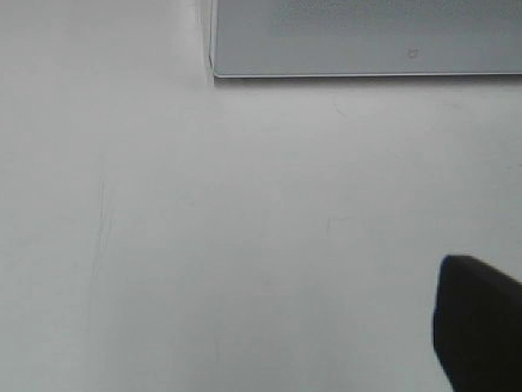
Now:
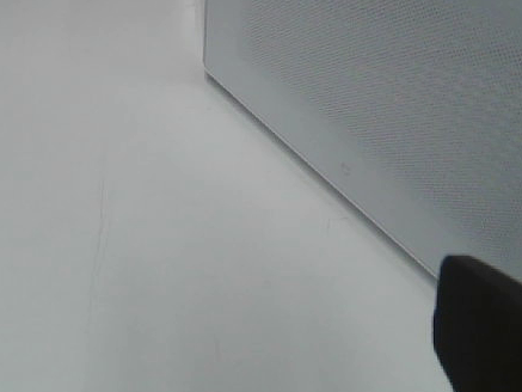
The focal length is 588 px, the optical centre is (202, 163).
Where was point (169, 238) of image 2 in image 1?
[170, 238]
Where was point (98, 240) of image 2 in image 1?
[99, 241]
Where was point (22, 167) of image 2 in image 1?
[22, 168]
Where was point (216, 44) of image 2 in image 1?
[217, 45]
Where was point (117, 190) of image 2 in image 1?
[118, 191]
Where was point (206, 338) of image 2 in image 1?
[207, 339]
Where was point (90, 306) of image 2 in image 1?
[91, 307]
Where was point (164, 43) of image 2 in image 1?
[164, 43]
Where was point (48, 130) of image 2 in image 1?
[49, 131]
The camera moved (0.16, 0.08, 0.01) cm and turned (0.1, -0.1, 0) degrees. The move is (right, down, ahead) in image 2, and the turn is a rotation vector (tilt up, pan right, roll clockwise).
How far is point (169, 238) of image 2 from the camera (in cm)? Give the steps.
In image 1: (170, 238)
Lens distortion: small
Corrected for the turn = (170, 238) rotated by (-0.1, 0.1, 0) degrees = (171, 239)
Parallax in x = 171 - 169 = 2 px, too small to triangulate
Depth: about 43.6 cm
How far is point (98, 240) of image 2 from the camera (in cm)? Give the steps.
In image 1: (99, 241)
Lens distortion: small
Corrected for the turn = (99, 241) rotated by (-0.1, 0.1, 0) degrees = (100, 242)
Parallax in x = 100 - 98 = 2 px, too small to triangulate
Depth: about 43.4 cm
